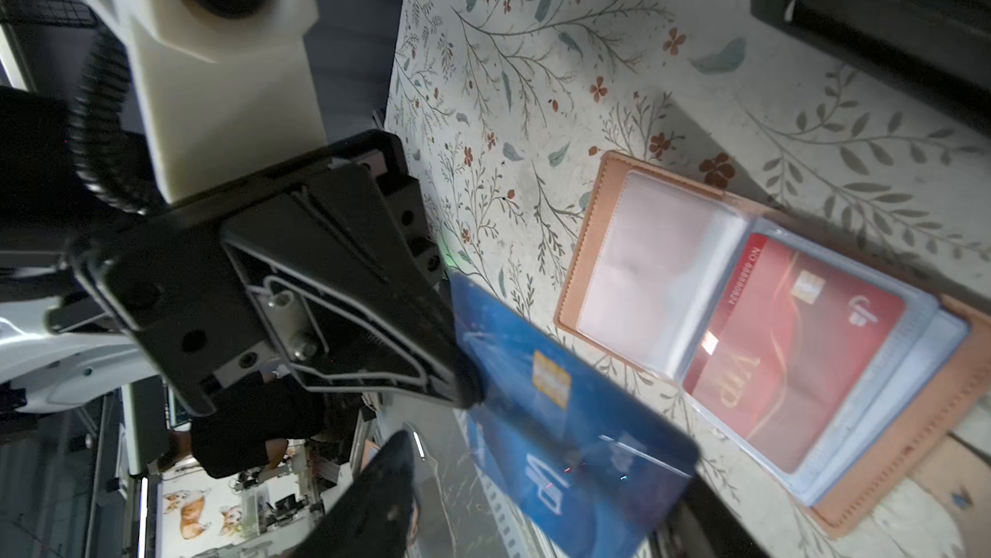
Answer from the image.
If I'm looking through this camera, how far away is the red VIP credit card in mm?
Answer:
158 millimetres
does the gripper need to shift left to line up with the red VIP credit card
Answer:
No
